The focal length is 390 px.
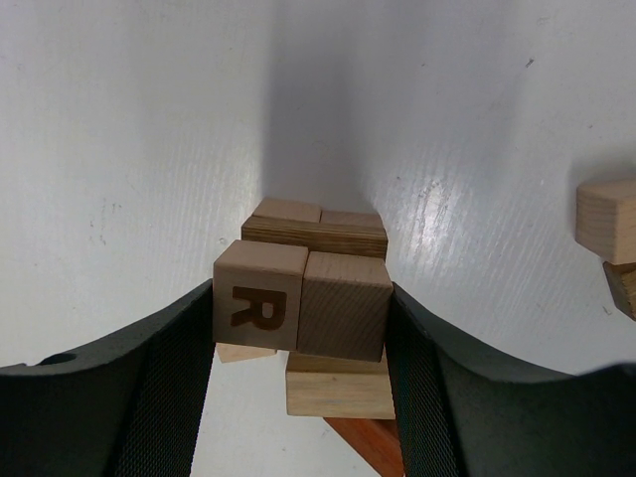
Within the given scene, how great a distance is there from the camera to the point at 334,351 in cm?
13.6

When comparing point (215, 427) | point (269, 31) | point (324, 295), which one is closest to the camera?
point (324, 295)

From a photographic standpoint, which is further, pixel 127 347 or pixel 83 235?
pixel 83 235

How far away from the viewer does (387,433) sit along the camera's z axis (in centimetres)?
20.6

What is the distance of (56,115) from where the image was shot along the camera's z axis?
0.622ft

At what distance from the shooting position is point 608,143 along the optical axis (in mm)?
179

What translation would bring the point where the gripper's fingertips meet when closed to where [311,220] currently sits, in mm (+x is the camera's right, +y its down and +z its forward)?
(4, -27, 24)

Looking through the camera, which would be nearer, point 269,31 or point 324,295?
point 324,295

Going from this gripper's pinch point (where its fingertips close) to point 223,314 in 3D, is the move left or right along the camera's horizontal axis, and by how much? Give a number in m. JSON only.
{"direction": "left", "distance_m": 0.026}

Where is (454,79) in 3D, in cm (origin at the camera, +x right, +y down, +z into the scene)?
(6.2, -7.2, 17.3)

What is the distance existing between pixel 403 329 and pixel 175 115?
5.79 inches

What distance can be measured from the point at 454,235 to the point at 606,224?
6.4 cm

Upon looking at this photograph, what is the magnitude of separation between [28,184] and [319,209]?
0.155 meters

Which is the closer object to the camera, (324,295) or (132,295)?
(324,295)

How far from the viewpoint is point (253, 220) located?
0.166 m

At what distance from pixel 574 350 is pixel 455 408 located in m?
0.193

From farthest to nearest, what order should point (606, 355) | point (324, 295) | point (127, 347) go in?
point (606, 355), point (324, 295), point (127, 347)

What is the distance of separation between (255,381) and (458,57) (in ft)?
0.676

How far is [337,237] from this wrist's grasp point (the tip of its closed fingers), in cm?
2.5

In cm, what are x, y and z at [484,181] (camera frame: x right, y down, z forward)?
(8.2, -2.9, 18.8)

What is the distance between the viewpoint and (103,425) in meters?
0.067

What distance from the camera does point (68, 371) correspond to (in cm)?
6.2

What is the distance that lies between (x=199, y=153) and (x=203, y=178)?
0.49 inches

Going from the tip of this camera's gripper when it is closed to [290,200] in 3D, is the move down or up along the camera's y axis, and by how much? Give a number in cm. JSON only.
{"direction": "up", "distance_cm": 3.8}

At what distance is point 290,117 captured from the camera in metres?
0.183

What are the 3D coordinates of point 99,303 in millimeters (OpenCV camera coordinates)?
(-127, 37, 226)

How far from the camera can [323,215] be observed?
18.8 cm
